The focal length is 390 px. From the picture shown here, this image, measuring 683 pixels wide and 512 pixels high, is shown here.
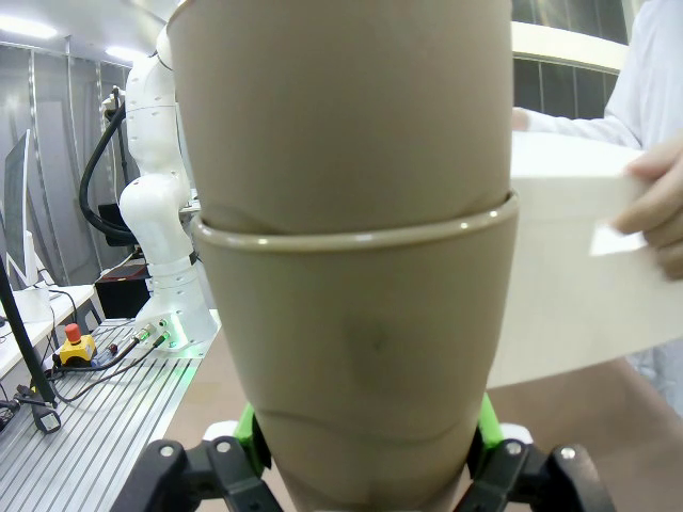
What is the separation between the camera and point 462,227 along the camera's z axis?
0.062 meters

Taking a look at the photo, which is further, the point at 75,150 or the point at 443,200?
the point at 75,150

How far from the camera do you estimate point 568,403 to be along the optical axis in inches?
14.76

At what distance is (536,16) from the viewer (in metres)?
4.358

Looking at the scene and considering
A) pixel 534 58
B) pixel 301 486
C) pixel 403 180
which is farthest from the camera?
pixel 534 58

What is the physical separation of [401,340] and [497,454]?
50 millimetres

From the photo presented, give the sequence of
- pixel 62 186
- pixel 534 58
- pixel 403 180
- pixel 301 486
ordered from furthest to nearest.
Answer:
1. pixel 534 58
2. pixel 62 186
3. pixel 301 486
4. pixel 403 180

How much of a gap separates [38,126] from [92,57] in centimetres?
127.2

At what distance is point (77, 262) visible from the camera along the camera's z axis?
3.302m

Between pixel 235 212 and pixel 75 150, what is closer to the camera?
pixel 235 212

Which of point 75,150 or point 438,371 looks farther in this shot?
point 75,150

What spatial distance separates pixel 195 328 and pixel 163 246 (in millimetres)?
209

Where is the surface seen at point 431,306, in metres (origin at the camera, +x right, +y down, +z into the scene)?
(0.016, 0.007, 0.067)

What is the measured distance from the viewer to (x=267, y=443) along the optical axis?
0.324 ft

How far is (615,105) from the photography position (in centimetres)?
42.7

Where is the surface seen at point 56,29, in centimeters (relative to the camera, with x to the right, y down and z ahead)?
(-279.6, -232.0, 242.6)

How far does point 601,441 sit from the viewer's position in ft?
1.013

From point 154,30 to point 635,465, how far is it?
4707 millimetres

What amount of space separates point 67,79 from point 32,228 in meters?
1.645

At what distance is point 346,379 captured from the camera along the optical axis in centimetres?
7.3

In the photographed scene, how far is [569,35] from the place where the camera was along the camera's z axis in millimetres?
4184

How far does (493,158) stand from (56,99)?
14.019 feet

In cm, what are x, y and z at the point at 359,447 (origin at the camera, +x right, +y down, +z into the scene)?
(0.4, 4.2, 8.1)
